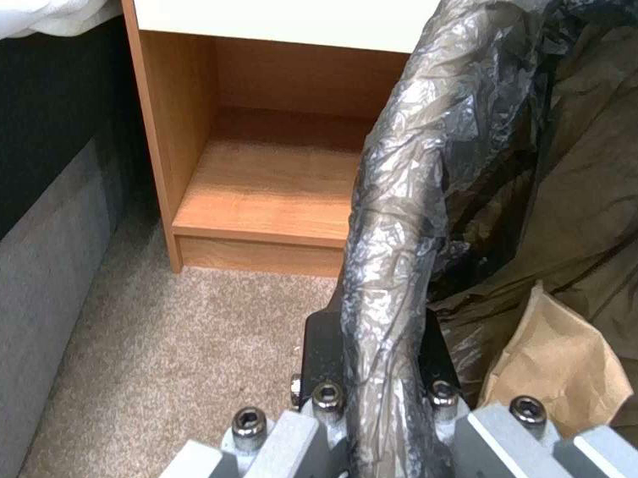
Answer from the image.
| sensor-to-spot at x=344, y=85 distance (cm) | 79 |
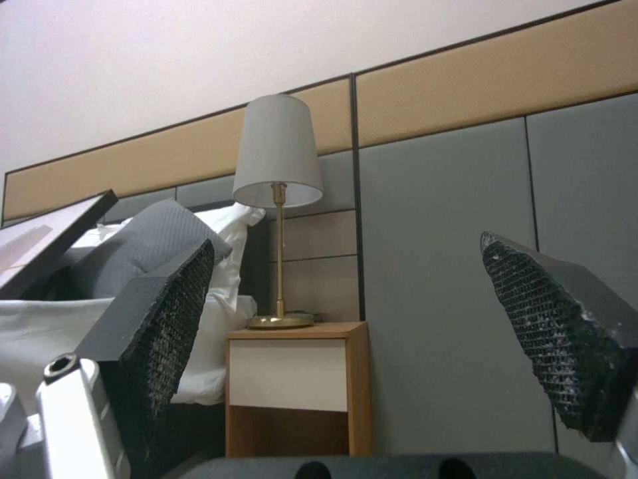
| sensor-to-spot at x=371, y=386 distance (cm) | 110 |
